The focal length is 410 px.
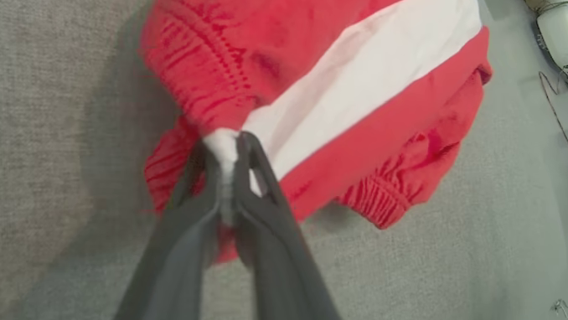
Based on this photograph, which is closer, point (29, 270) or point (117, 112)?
point (29, 270)

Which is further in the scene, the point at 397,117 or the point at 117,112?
the point at 397,117

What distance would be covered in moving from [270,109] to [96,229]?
6.3cm

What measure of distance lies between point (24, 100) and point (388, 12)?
0.132 m

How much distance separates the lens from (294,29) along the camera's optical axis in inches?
4.87

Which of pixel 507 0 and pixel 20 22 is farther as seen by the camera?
pixel 507 0

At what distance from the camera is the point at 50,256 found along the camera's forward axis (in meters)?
0.104

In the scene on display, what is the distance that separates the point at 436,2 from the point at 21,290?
0.185 metres

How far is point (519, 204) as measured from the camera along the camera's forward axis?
427 millimetres

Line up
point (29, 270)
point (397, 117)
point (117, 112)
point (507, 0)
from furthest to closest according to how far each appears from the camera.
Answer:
point (507, 0) → point (397, 117) → point (117, 112) → point (29, 270)

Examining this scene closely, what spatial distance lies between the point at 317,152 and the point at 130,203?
0.204ft

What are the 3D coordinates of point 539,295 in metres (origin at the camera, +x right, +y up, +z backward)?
(0.232, -0.123, -0.425)

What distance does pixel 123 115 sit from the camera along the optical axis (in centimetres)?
12.6

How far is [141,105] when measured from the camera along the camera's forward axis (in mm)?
132

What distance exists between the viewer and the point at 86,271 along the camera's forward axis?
0.365 feet

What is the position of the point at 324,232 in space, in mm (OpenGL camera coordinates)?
(18, -32, -192)

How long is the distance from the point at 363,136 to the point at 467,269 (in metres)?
0.200

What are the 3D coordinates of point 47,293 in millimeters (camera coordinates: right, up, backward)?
(-62, -36, -103)

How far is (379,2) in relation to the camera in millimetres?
159

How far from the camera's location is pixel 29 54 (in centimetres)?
10.7

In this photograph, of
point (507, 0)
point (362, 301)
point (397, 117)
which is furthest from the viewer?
point (507, 0)

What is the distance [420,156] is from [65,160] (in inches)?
5.90

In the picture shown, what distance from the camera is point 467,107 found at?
0.211m
